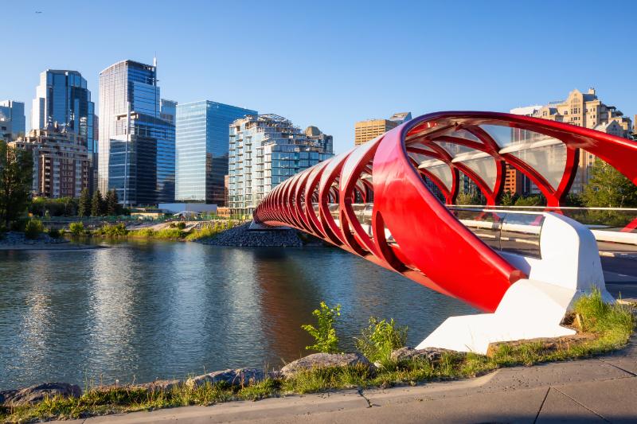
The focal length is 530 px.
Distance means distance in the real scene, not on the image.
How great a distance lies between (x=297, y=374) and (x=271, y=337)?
10.8 metres

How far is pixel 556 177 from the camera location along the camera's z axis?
16141mm

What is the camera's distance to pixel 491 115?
12.1 meters

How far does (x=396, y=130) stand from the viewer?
10.4 metres

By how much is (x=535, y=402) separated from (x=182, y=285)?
24512mm

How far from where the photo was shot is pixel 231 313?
19531mm

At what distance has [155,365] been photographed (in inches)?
502

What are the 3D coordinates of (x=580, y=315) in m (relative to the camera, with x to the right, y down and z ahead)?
(3.11, 1.23, 6.24)

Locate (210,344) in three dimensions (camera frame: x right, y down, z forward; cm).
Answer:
(-303, 372, 1477)

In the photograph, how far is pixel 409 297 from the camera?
68.7 ft

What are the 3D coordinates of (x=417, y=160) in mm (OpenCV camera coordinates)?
(4336, -2264, 22969)

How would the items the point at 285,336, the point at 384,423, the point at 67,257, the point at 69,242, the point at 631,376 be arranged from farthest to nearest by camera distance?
the point at 69,242
the point at 67,257
the point at 285,336
the point at 631,376
the point at 384,423

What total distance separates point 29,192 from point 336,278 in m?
47.6

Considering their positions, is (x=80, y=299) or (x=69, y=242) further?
(x=69, y=242)

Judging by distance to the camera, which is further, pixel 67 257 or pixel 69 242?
pixel 69 242

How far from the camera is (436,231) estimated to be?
25.9 ft

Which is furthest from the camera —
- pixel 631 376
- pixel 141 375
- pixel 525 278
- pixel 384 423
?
pixel 141 375

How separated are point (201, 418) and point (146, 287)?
2331 centimetres

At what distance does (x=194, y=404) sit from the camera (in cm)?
449

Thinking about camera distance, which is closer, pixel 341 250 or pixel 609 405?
pixel 609 405

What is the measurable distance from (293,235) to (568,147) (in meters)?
44.1

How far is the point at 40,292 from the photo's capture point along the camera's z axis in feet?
78.8

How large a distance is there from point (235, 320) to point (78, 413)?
554 inches
